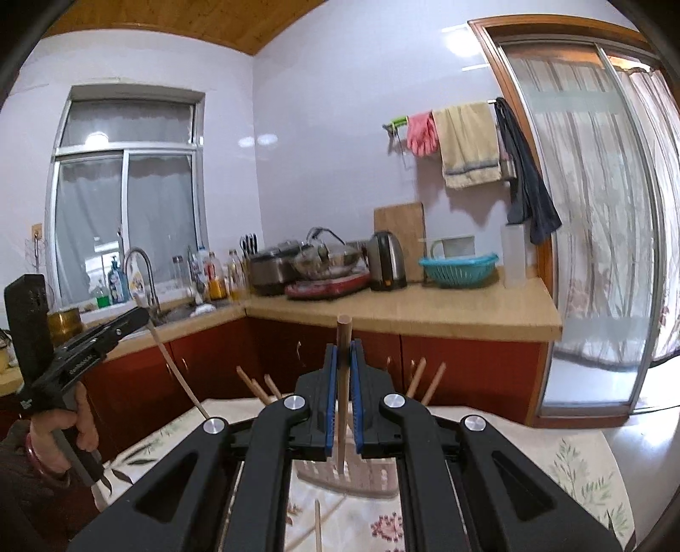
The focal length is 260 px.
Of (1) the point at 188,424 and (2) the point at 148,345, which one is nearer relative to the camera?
(1) the point at 188,424

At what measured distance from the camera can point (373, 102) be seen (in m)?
1.096

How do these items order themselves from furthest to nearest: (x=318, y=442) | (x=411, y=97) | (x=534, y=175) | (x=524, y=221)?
(x=411, y=97) > (x=524, y=221) > (x=534, y=175) > (x=318, y=442)

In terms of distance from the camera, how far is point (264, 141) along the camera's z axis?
1628 mm

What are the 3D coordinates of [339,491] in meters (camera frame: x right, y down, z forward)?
(-0.005, 0.335, 0.328)

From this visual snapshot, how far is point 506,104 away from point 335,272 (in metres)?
0.998

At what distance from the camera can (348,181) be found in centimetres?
129.2

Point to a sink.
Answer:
(177, 313)

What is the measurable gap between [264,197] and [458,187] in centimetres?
131.8

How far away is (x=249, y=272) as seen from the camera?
4.144 ft

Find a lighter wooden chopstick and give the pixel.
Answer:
(341, 382)

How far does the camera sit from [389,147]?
3.656ft

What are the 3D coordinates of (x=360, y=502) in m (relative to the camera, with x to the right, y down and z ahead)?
(0.027, 0.338, 0.304)

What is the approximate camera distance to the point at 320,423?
74mm

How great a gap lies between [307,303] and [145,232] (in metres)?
1.264

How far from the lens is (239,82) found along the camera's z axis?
4.972 ft

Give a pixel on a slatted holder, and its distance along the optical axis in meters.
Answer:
(352, 473), 0.310 meters

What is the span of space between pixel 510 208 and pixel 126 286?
6.086 feet

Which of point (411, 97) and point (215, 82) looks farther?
point (215, 82)

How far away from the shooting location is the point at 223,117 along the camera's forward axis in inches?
57.87
